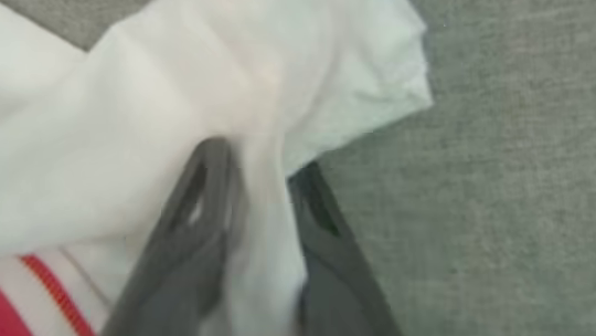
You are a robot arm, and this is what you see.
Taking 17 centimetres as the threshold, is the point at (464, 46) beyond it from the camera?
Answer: No.
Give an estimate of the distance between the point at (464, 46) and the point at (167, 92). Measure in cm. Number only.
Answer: 4.9
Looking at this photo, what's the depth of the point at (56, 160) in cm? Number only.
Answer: 8.9
